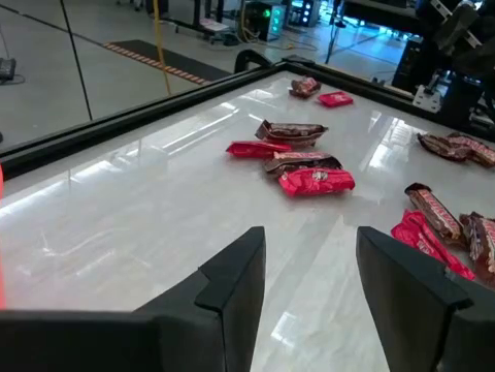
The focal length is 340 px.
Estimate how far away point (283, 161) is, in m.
0.36
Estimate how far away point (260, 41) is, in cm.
431.6
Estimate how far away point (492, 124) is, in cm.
65.8
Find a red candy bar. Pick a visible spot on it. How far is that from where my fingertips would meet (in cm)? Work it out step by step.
Where the fingertips would meet: pixel (312, 248), depth: about 11.0 cm
Red candy bar: pixel (314, 181), depth: about 35.0 cm
Ahead = object depth - fingertip depth = 35.0 - 11.0 = 24.0 cm
Right of the fingertips: about 2.4 cm
Down from the fingertips: about -2.8 cm
Total distance = sqrt(ahead^2 + right^2 + down^2) = sqrt(24.0^2 + 2.4^2 + (-2.8)^2) = 24.3 cm
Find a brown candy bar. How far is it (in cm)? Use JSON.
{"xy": [483, 228], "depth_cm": 32.9}
